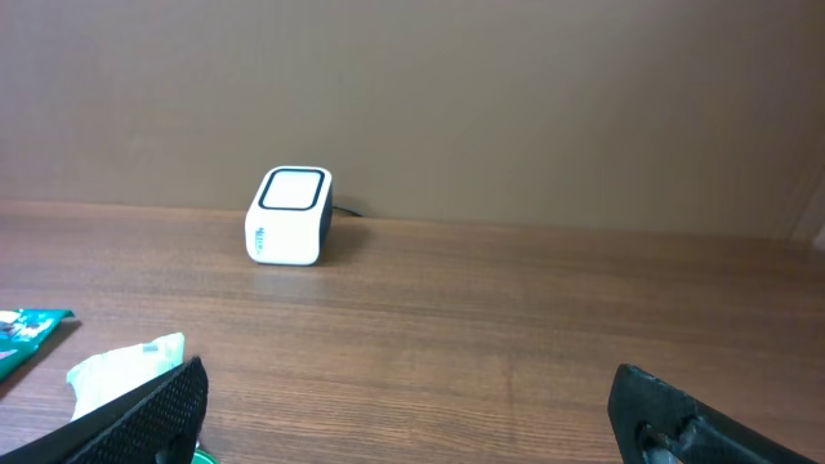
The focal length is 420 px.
gripper to the glossy green glove packet at (x=27, y=324): go left or go right?
left
Would the glossy green glove packet at (x=27, y=324) remain out ahead of the end effector after it moves 51 cm forward? True or false?
False
